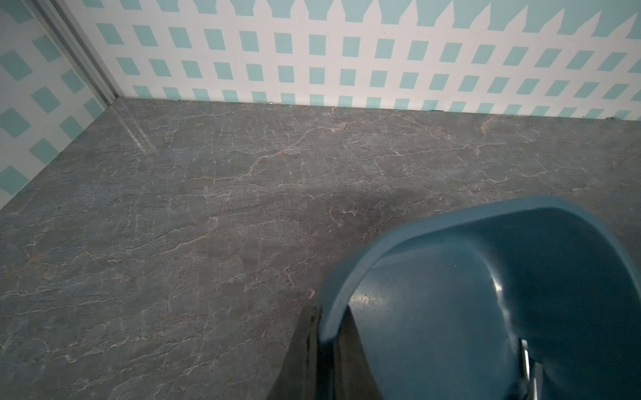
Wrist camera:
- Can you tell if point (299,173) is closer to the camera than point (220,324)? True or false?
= false
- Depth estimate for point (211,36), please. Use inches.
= 15.0
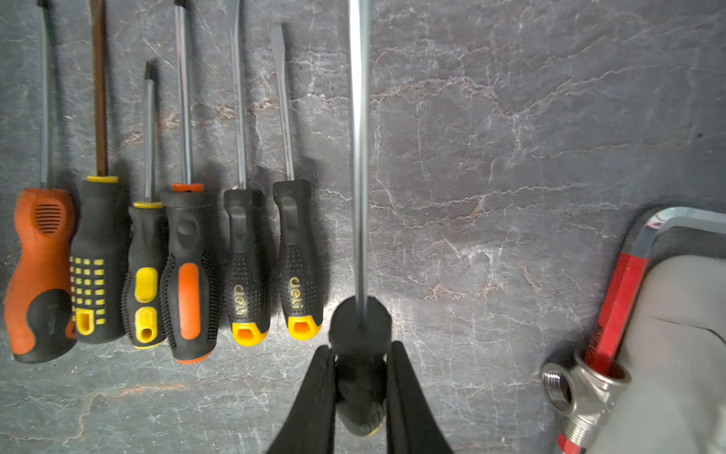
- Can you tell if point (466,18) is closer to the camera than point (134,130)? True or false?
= true
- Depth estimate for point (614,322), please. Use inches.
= 5.9
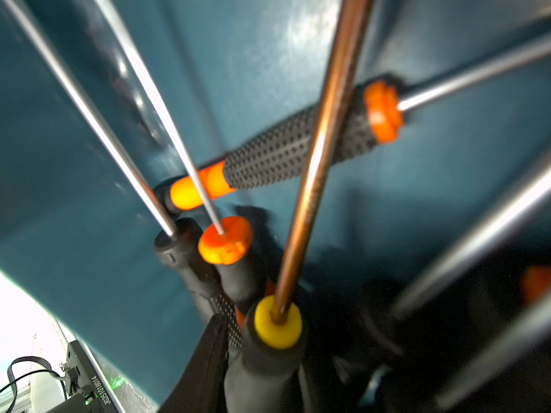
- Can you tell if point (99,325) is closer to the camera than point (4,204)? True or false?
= false
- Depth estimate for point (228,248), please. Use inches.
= 3.0
